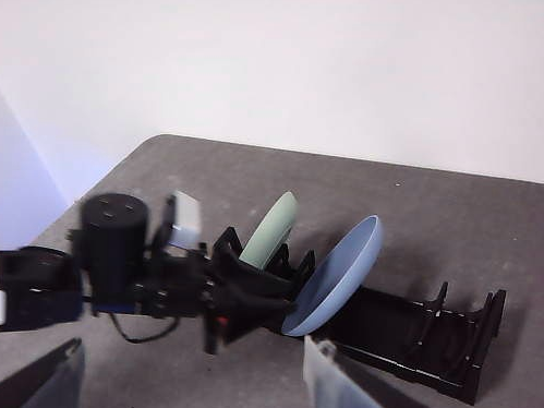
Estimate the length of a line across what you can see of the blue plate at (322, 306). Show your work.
Physical size ≈ 18.0 cm
Opposite edges: (289, 335), (382, 224)
Apparent size = √((382 − 289)² + (335 − 224)²) = 145 px
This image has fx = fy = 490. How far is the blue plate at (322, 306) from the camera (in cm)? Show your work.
Depth = focal length × physical size / apparent size = 490 × 18.0 / 145 = 60.8 cm
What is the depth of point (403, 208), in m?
0.828
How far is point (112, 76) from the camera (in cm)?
120.3
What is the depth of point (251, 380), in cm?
67.5
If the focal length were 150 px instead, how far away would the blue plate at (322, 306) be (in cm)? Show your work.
Depth = focal length × physical size / apparent size = 150 × 18.0 / 145 = 18.6 cm
